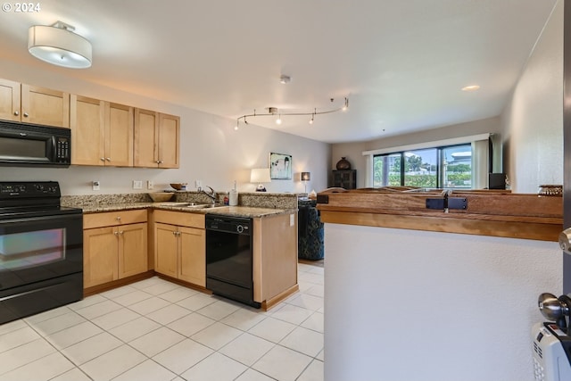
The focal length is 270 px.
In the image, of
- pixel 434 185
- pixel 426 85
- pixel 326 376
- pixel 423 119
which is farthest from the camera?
pixel 434 185

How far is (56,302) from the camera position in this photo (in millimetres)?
2512

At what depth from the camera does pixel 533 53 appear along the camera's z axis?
2.48 meters

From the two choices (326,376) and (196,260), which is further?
(196,260)

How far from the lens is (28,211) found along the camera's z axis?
101 inches

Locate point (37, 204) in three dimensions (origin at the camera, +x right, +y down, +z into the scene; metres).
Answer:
(-2.50, 0.14, 2.71)

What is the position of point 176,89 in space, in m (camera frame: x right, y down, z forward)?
(-1.43, -1.32, 3.51)

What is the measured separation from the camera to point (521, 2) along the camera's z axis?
1.84 metres

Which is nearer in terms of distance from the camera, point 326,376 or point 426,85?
point 326,376

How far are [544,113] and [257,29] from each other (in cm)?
240

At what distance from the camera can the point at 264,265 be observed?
2475mm

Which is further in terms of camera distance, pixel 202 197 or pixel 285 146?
pixel 285 146

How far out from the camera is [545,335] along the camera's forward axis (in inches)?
19.8

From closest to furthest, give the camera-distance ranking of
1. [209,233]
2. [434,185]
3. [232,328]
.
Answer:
[232,328] < [209,233] < [434,185]

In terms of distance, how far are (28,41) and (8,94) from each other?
0.72 meters

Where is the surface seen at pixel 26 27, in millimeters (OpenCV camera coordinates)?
(-2019, -1272, 2092)

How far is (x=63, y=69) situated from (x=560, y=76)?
443 centimetres

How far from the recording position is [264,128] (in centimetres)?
579

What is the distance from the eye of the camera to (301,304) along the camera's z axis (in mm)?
2635

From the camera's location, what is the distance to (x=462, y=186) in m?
5.57

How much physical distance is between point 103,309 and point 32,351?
0.64 metres

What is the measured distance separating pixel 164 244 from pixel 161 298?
0.66m

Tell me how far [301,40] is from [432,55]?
1303mm
